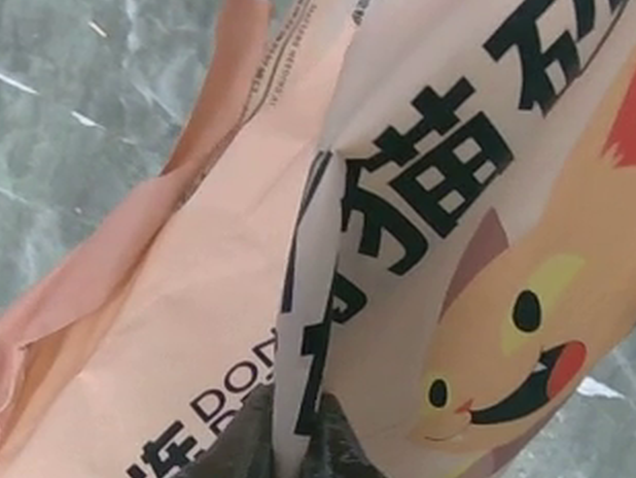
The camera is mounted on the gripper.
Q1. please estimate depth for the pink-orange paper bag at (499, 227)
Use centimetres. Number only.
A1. 14.2

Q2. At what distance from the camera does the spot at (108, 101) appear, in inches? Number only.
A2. 11.3

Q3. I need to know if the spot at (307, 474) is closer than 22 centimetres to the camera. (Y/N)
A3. Y

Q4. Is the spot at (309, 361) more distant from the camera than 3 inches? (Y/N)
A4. Y

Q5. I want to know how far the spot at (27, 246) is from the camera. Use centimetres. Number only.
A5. 29.1

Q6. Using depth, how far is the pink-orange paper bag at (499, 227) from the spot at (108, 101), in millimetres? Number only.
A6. 184

